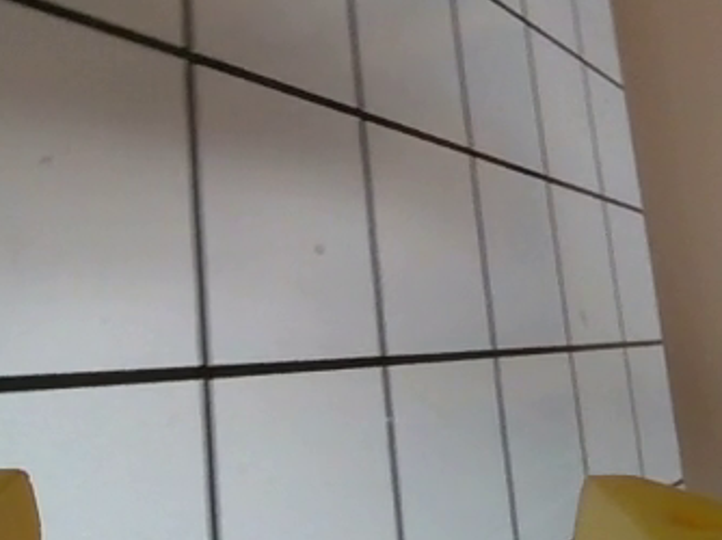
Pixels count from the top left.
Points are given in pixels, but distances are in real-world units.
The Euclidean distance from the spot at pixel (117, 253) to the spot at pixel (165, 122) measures 4.7 centimetres.
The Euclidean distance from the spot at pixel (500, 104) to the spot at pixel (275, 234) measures 22.6 centimetres.
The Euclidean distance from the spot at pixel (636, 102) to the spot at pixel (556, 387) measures 35.8 centimetres.
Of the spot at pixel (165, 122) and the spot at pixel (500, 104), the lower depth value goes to the spot at pixel (165, 122).
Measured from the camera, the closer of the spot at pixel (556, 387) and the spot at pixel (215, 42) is the spot at pixel (215, 42).
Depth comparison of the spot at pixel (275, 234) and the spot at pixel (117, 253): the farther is the spot at pixel (275, 234).
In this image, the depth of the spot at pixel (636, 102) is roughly 74.1 centimetres.
